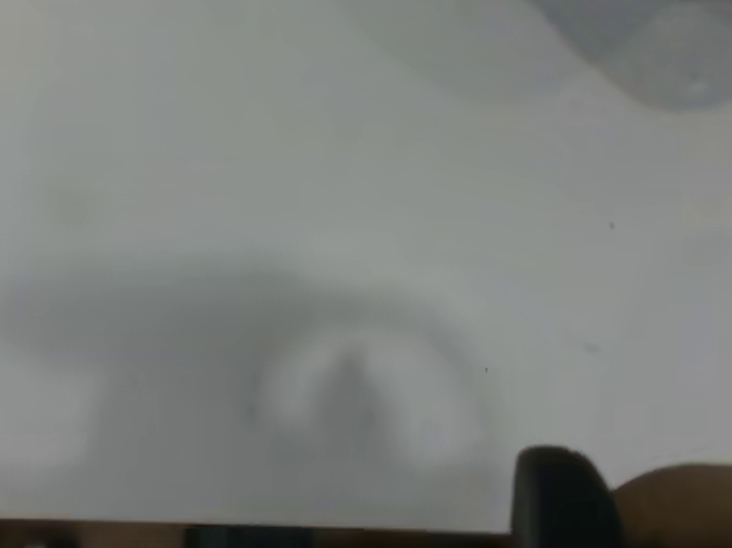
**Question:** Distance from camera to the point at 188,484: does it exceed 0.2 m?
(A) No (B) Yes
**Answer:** (B) Yes

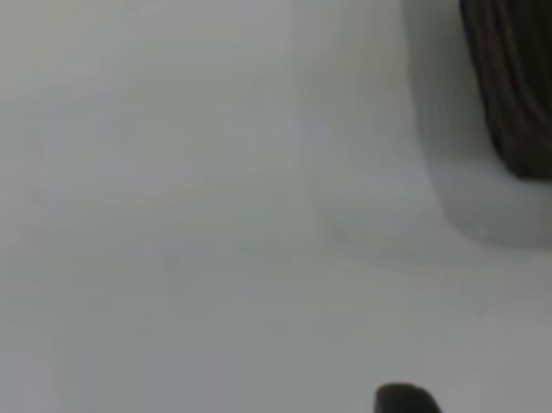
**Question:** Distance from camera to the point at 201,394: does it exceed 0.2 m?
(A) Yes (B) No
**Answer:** (A) Yes

